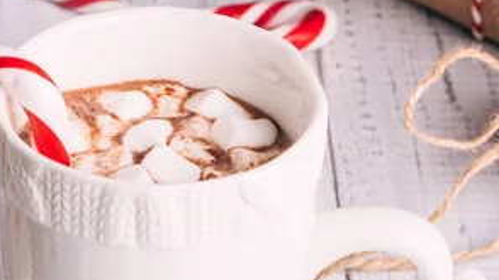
measured depth of the candy cane at pixel (267, 16)	0.87 m
measured depth of the white knitted mug at pixel (182, 274)	0.61 m
measured depth of the hot chocolate at pixel (168, 131)	0.64 m
measured depth of the surface at (7, 124)	0.61 m
measured depth of the surface at (437, 28)	0.88 m
measured depth of the surface at (431, 116)	0.83 m
the surface at (185, 46) depth estimate	0.66 m
